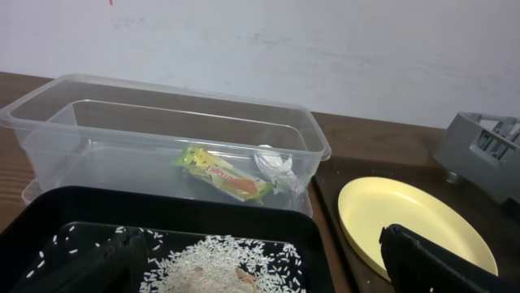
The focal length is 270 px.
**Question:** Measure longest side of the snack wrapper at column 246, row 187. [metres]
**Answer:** roughly 0.102 metres

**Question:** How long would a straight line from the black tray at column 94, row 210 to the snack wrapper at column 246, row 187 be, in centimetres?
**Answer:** roughly 15.5 centimetres

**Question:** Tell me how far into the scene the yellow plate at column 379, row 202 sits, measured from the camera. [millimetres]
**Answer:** roughly 382 millimetres

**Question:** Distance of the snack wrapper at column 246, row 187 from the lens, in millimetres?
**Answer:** roughly 291 millimetres

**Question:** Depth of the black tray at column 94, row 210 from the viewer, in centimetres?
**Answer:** roughly 26.3 centimetres

